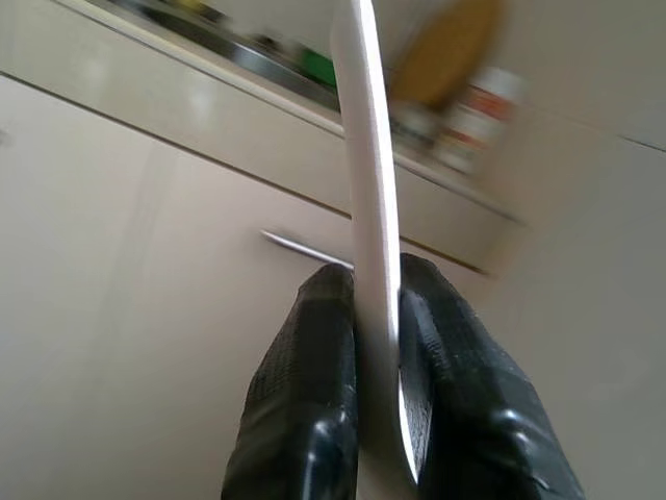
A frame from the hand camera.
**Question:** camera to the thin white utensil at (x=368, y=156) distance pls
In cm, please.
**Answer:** 6.8 cm.

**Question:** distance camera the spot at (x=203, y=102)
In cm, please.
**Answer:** 42.3 cm.

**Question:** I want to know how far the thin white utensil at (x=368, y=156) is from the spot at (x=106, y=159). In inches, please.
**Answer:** 17.5 in.

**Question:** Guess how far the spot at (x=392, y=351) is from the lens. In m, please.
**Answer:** 0.069 m.

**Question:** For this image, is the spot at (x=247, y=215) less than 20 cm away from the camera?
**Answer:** No.

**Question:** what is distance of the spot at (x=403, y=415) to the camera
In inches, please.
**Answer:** 2.7 in.

